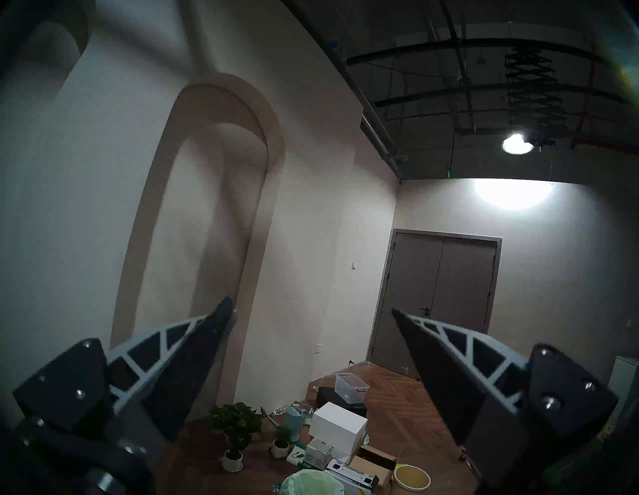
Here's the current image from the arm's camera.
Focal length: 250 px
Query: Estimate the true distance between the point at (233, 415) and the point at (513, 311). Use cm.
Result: ~335 cm.
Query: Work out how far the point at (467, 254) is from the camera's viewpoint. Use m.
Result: ~3.25 m.
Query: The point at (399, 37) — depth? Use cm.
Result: ~300 cm.
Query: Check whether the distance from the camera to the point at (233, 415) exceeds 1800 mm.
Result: Nope.
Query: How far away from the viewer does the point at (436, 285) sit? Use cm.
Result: ~339 cm.
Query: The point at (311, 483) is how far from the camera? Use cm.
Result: ~99 cm.
